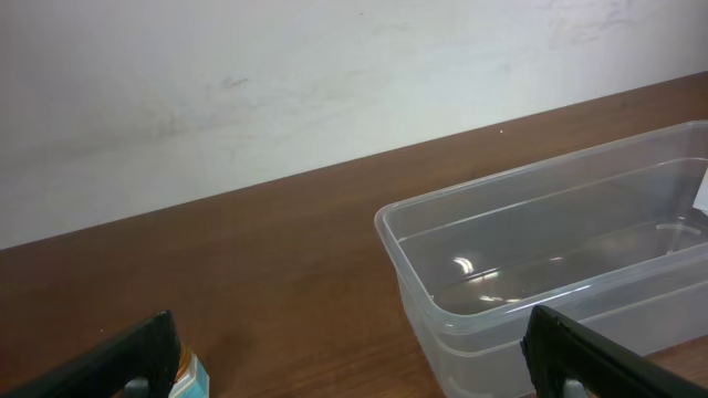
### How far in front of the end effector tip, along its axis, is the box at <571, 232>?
22.5 centimeters

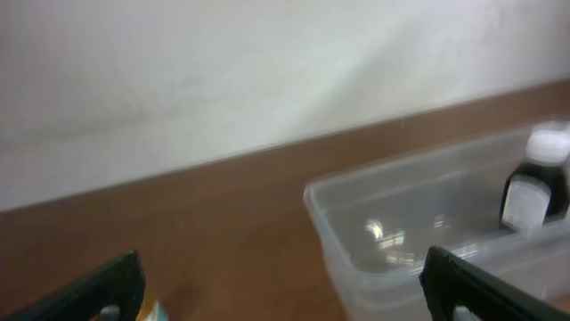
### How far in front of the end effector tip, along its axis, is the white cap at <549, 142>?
17.6 centimeters

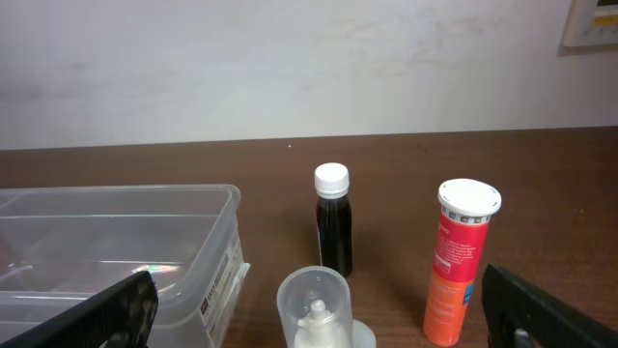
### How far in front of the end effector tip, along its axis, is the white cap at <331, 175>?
17.3 centimeters

